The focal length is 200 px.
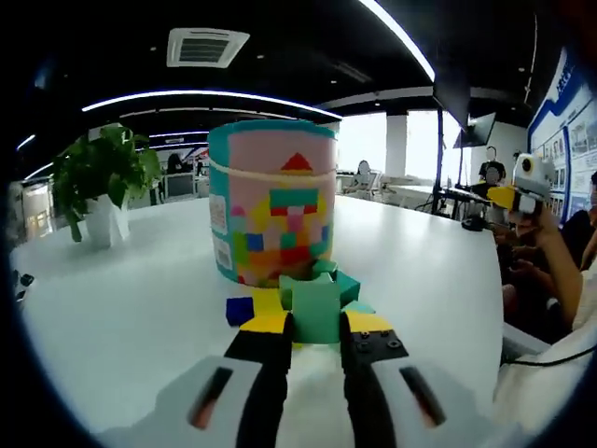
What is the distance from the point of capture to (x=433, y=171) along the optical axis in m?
3.89

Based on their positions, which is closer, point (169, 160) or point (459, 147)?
point (459, 147)

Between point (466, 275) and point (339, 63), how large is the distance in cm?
370.6

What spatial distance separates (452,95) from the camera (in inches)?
24.91

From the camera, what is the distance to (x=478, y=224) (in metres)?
0.52

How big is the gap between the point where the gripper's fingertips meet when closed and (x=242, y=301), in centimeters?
10.3

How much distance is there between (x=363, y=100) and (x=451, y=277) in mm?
4963

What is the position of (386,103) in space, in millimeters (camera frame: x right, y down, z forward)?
(1968, -3256, 4163)

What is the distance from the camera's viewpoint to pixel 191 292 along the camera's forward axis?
8.38 inches

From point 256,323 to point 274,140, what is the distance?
17.3cm

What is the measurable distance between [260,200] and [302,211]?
50 millimetres

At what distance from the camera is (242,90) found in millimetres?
3283

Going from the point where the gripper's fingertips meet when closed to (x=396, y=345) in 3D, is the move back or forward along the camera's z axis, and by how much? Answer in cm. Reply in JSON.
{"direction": "back", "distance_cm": 5.7}

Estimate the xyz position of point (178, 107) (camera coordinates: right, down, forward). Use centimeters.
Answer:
(-335.4, -298.7, 339.3)

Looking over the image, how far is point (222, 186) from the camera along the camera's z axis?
212 mm

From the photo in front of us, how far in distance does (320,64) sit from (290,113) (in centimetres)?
285.5

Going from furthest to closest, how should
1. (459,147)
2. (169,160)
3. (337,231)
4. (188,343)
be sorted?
(169,160) > (459,147) > (337,231) > (188,343)

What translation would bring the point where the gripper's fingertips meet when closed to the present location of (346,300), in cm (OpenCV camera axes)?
(4.0, 2.9, 7.6)

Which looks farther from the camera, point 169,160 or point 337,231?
point 169,160

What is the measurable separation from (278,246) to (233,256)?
6.2 cm

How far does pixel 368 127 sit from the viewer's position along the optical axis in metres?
4.77

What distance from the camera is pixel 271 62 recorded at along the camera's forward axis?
242.6 cm

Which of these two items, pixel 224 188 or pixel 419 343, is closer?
pixel 419 343

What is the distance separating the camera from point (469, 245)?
1.294 ft

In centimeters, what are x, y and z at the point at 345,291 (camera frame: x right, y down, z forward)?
(3.5, 6.8, 19.7)

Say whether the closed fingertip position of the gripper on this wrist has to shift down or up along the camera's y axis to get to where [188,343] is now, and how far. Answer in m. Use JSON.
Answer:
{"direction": "down", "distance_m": 0.062}

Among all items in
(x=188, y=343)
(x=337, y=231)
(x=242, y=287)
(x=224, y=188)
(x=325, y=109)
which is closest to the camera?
(x=188, y=343)
